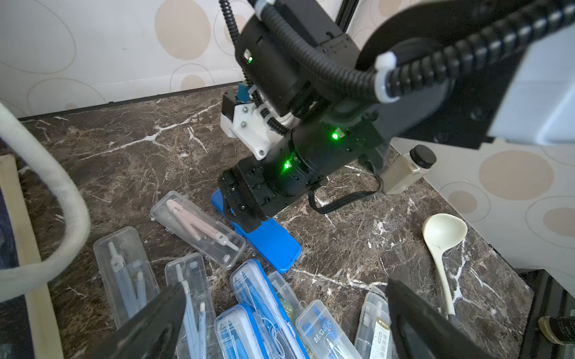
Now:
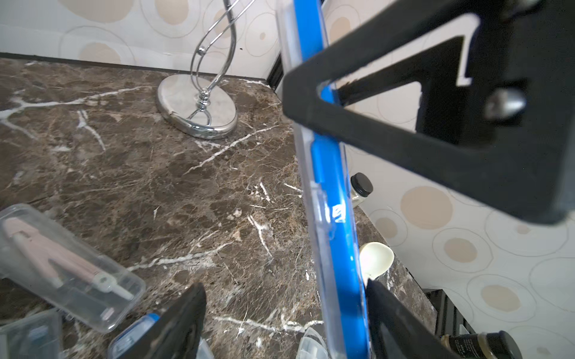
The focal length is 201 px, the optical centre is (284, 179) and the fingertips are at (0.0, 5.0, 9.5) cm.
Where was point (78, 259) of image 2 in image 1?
[205, 224]
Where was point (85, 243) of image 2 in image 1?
[207, 214]
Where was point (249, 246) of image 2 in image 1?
[314, 218]
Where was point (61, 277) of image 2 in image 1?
[198, 234]
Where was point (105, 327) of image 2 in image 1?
[226, 266]
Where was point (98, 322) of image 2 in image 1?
[222, 262]
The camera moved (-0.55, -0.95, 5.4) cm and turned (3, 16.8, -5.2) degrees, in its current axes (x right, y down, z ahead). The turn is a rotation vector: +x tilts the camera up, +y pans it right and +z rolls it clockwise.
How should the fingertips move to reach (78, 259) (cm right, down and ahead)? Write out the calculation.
Same point in image 1: (205, 224)
Lens distortion: small
With the camera's turn undone = (205, 224) rotated by (-3, -16.8, 5.2) degrees = (118, 233)
Disparity in x = 118 - 78 = 40 px
Pixels from centre = 118 - 284 = -166 px
Depth = (focal length * move right - pixels from centre * move ahead) / disparity = (201 * (-0.55) - (-166) * 5.4) / 40 = (-110.55 - (-896.4)) / 40 = 785.85 / 40 = 19.6 cm
Right of the camera ≈ -20.1 cm
Down from the camera ≈ 7.4 cm
From the fingertips = (right, down, depth) - fingertips = (-20.1, 7.4, 19.6) - (0.0, 5.0, 9.5) = (-20.1, 2.4, 10.1) cm
Between the fingers? no
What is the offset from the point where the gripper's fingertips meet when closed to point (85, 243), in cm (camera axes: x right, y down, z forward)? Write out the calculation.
Same point in image 1: (207, 214)
Lens distortion: small
With the camera's turn undone = (207, 214) rotated by (-3, -16.8, 5.2) degrees = (123, 221)
Disparity in x = 123 - 85 = 38 px
Pixels from centre = 123 - 284 = -161 px
Depth = (focal length * move right - pixels from centre * move ahead) / disparity = (201 * (-0.55) - (-161) * 5.4) / 38 = (-110.55 - (-869.4)) / 38 = 758.85 / 38 = 20.0 cm
Right of the camera ≈ -19.9 cm
Down from the camera ≈ 6.0 cm
From the fingertips = (right, down, depth) - fingertips = (-19.9, 6.0, 20.0) - (0.0, 5.0, 9.5) = (-19.9, 1.0, 10.5) cm
Between the fingers? no
